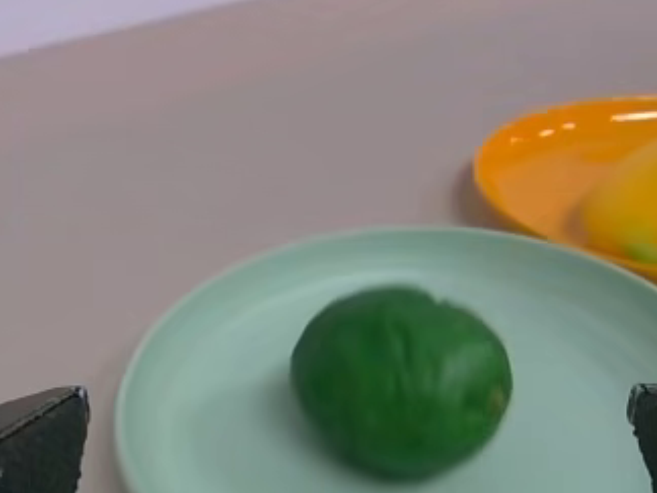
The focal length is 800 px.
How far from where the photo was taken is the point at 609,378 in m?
0.264

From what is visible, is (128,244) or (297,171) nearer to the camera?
(128,244)

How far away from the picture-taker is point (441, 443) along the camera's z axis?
0.709 feet

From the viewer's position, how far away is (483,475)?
0.229m

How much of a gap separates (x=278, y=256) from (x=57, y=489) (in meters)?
0.233

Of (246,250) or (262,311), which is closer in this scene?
(262,311)

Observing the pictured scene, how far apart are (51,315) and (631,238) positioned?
23.4 centimetres

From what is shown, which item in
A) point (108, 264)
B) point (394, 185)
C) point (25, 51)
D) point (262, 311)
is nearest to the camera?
point (262, 311)

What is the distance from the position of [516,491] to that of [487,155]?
0.205 metres

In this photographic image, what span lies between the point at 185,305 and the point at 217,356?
2.2 cm

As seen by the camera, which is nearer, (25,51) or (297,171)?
(297,171)

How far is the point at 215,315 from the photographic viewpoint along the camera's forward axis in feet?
0.964

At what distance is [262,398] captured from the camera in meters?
0.263

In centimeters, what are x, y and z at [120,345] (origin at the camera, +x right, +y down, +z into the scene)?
(-7.9, 3.8, 29.8)

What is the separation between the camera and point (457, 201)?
0.391 m

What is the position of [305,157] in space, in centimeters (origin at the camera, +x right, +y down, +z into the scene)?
(-1.3, -4.8, 44.7)

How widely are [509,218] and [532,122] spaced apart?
0.355 feet

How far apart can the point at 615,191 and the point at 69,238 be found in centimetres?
24.7

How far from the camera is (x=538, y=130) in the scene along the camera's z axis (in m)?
0.429

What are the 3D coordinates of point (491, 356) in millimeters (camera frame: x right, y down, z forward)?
(46, 31, 226)

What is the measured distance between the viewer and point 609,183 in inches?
14.23

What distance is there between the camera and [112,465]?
238 mm

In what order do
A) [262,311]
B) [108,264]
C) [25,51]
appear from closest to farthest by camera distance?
1. [262,311]
2. [108,264]
3. [25,51]
